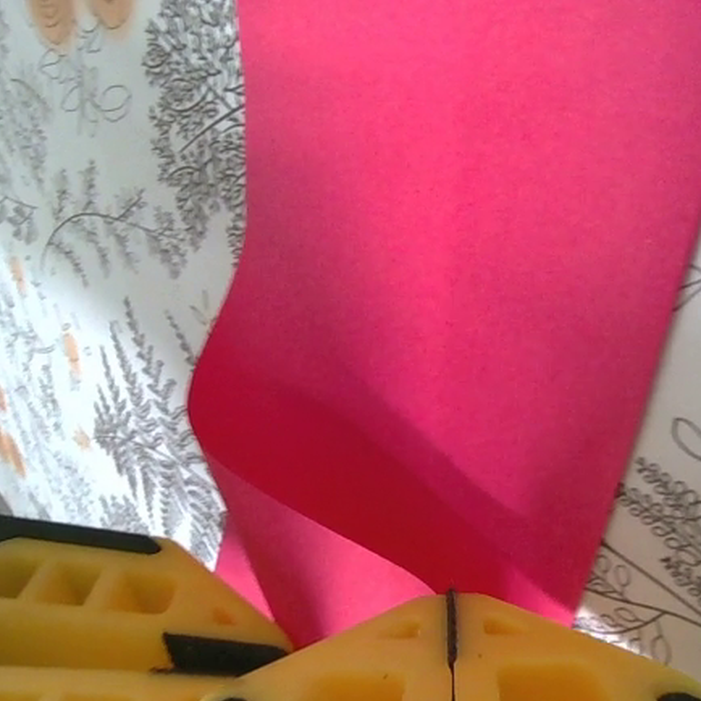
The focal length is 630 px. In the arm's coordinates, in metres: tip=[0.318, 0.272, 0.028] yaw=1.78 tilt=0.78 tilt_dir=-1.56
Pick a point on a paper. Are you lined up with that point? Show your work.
Paper: at (483, 173)
Going straight down, the gripper lands at: (514, 580)
Error right in the picture ≈ -0.005 m
Error up in the picture ≈ 0.063 m
Picture right, in the arm's axes = (cos(yaw), sin(yaw)) = (cos(1.78), sin(1.78)) = (-0.208, 0.978)
Picture up, in the arm's axes = (-sin(yaw), cos(yaw)) = (-0.978, -0.208)
Move = error right × picture right + error up × picture up = -0.005 × (-0.208, 0.978) + 0.063 × (-0.978, -0.208) = (-0.061, -0.018) m
New position = tip + move = (0.318, 0.272) + (-0.061, -0.018) = (0.257, 0.254) m
Distance to move = √((-0.061)² + (-0.018)²) = 0.064 m
Lined up (within 0.02 m)? 0.064 ≥ 0.02, so no
